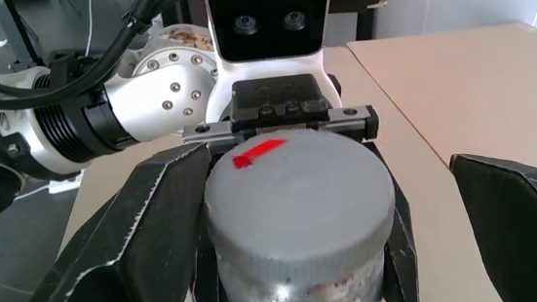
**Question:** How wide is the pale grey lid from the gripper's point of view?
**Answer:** 4.3 cm or so.

